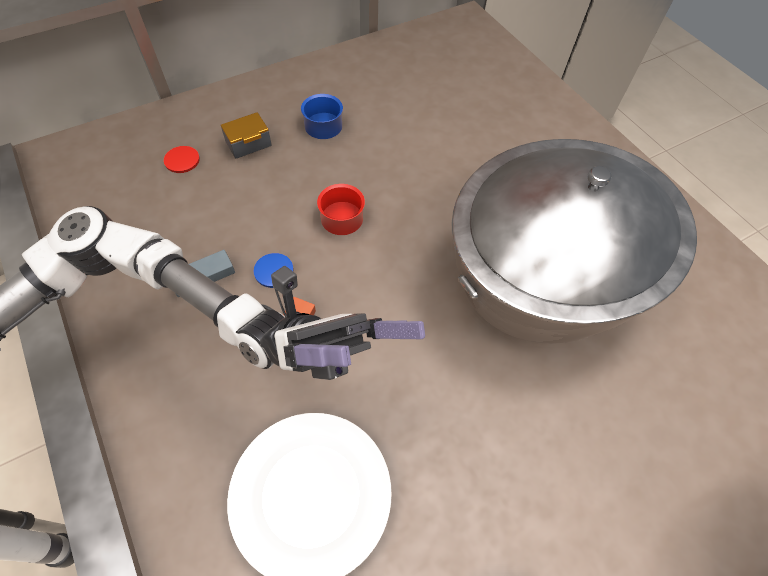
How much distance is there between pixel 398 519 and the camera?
2.924ft

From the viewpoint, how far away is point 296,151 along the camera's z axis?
1.329 metres

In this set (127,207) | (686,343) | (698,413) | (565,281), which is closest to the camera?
(565,281)

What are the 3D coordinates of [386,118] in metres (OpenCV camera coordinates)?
(0.007, -0.460, 1.402)

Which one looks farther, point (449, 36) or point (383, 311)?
point (449, 36)

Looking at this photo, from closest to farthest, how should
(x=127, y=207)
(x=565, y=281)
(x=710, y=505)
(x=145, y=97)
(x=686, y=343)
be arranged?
(x=565, y=281)
(x=710, y=505)
(x=686, y=343)
(x=127, y=207)
(x=145, y=97)

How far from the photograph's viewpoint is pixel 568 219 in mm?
853

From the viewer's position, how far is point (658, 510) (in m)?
0.912

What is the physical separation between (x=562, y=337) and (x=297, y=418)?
50.6 cm

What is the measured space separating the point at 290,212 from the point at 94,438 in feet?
2.022

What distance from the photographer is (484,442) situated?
963mm

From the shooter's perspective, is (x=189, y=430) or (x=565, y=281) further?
(x=189, y=430)

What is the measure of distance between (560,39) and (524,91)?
2.663 feet

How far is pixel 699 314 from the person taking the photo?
3.671 ft

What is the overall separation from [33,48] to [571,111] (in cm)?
141.4

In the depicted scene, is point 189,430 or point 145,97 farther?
point 145,97

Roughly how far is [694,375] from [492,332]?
41.2 cm

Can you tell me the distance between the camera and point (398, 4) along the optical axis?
1746 millimetres

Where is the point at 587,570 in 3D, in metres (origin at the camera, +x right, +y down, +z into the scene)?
(0.339, 0.470, 0.861)

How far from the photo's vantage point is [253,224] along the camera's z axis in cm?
120.5

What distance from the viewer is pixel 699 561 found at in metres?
0.873

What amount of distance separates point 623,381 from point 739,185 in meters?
2.168

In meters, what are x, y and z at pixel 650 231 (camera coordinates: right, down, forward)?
(0.448, -0.095, 0.868)
